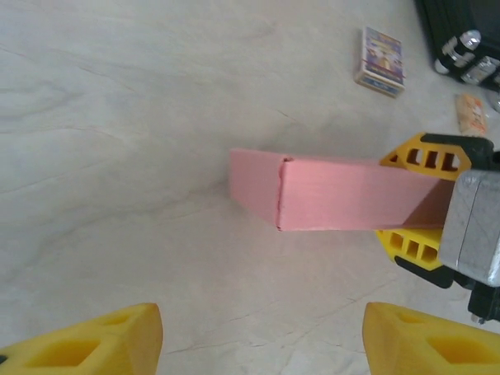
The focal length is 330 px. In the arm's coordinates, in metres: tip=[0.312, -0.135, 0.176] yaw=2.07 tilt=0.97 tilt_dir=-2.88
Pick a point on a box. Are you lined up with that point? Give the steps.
Box: at (380, 70)
Spot straight below the gripper: (188, 347)
Gap right in the image ~ 0.197 m
Gap up in the image ~ 0.303 m
Image right, in the arm's axes = (cos(yaw), sin(yaw)) = (cos(2.07), sin(2.07)) = (-0.479, 0.878)
Image up, in the arm's axes = (-sin(yaw), cos(yaw)) = (-0.878, -0.479)
Move = gap right * image right + gap up * image up = 0.197 * (-0.479, 0.878) + 0.303 * (-0.878, -0.479) = (-0.360, 0.028) m
Target = tip + move = (0.312, -0.135) + (-0.360, 0.028) = (-0.048, -0.107) m
Length of the move = sqrt((-0.360)**2 + 0.028**2) = 0.361 m
Lined up (within 0.02 m)? 0.361 >= 0.02, so no
